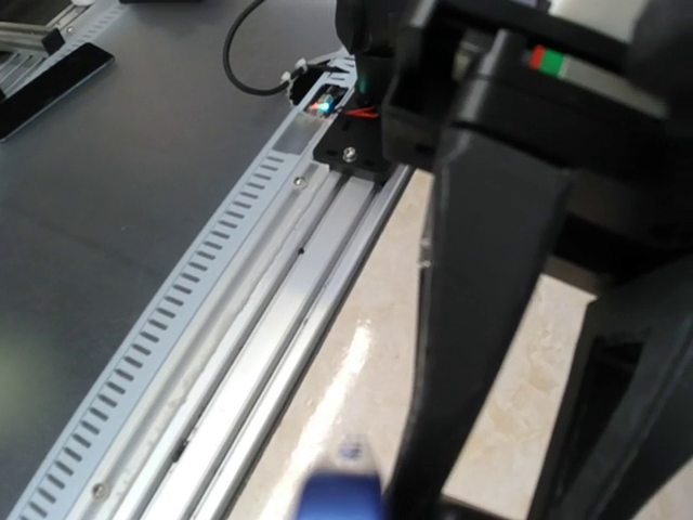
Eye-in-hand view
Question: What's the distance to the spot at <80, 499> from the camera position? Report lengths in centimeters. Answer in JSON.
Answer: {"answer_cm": 32.2}

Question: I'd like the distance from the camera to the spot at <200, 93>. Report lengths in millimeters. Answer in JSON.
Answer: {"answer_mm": 542}

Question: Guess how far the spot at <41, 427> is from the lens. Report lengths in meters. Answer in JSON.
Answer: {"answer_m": 0.355}

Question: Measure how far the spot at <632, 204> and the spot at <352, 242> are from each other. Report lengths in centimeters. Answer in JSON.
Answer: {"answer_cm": 33.2}

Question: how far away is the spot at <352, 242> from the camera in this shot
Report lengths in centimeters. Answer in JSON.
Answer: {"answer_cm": 41.3}

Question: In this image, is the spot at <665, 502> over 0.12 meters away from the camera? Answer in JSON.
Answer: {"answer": true}

